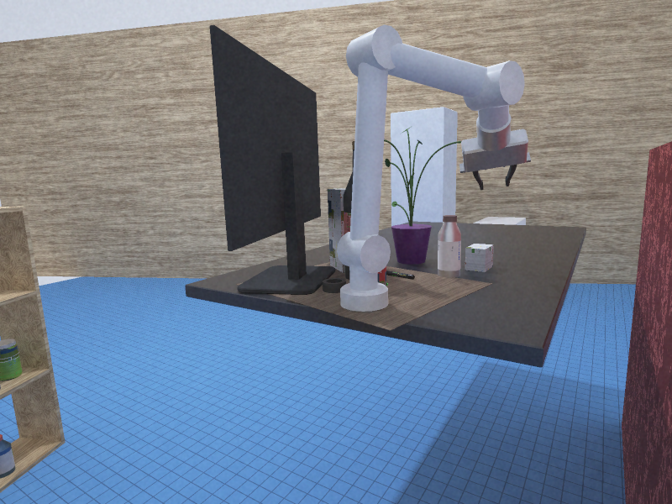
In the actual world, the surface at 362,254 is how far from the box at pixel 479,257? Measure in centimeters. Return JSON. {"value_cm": 40.0}
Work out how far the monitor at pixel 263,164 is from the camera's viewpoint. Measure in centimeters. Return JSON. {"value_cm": 77.4}
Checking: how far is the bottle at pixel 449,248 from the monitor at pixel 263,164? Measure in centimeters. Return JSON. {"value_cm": 43.4}
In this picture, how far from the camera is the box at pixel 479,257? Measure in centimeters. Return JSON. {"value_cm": 95.7}
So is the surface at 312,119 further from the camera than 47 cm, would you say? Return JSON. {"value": true}
